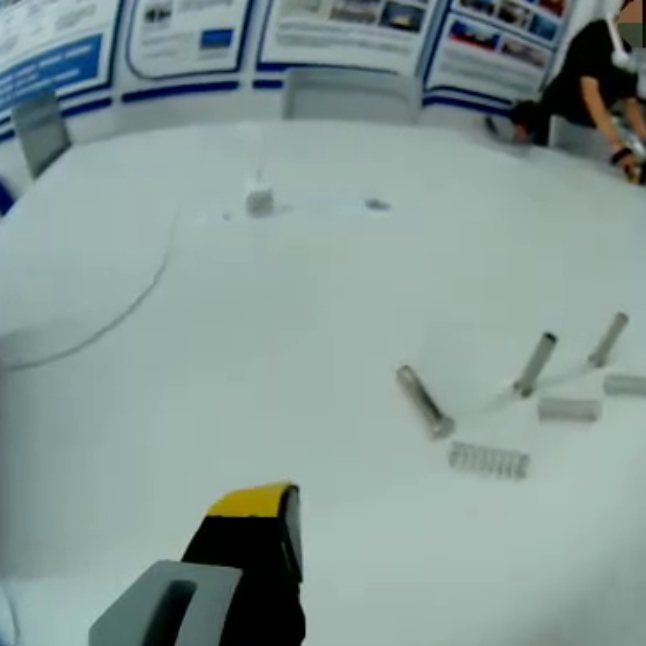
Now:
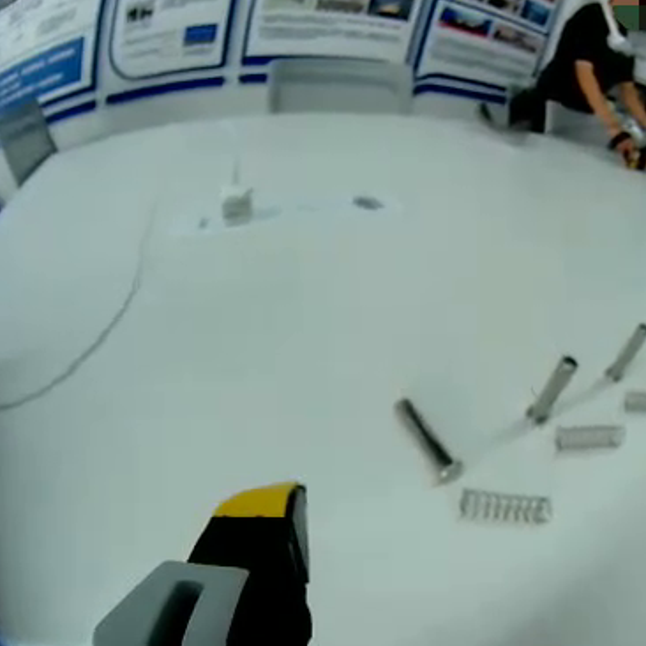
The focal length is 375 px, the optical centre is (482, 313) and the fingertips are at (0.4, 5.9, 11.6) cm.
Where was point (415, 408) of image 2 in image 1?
[414, 374]
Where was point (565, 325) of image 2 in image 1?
[552, 315]
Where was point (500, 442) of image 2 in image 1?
[490, 410]
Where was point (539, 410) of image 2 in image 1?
[524, 383]
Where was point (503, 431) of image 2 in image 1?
[493, 400]
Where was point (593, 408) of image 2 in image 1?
[575, 386]
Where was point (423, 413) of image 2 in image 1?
[422, 378]
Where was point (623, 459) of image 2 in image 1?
[601, 431]
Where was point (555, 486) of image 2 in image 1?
[535, 446]
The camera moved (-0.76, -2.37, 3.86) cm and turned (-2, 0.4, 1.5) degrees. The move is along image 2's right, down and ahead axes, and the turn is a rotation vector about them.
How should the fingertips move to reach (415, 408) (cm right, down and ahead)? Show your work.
In image 1: (414, 374)
Lens distortion: small
Without the rotation = (414, 374) rotated by (2, -0.4, -1.5) degrees = (413, 362)
Shift in y = 362 - 408 = -46 px
Pixels from centre = 362 - 313 = 49 px
Depth = (focal length * move down - pixels from centre * move ahead) / shift = (375 * (-2.37) - 49 * 3.86) / (-46) = (-888.75 - 189.14) / (-46) = -1077.89 / (-46) = 23.4 cm
Right of the camera ~ -4.4 cm
Down from the camera ~ 6.2 cm
From the fingertips = (right, down, depth) - fingertips = (-4.4, 6.2, 23.4) - (0.4, 5.9, 11.6) = (-4.8, 0.3, 11.8) cm
Would the fingertips close on that exact spot? no
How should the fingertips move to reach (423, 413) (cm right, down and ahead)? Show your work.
In image 1: (422, 378)
Lens distortion: small
Without the rotation = (422, 378) rotated by (2, -0.4, -1.5) degrees = (421, 366)
Shift in y = 366 - 413 = -47 px
Pixels from centre = 366 - 313 = 53 px
Depth = (focal length * move down - pixels from centre * move ahead) / shift = (375 * (-2.37) - 53 * 3.86) / (-47) = (-888.75 - 204.58) / (-47) = -1093.33 / (-47) = 23.3 cm
Right of the camera ~ -3.8 cm
Down from the camera ~ 6.4 cm
From the fingertips = (right, down, depth) - fingertips = (-3.8, 6.4, 23.3) - (0.4, 5.9, 11.6) = (-4.2, 0.5, 11.7) cm
Would the fingertips close on that exact spot? no
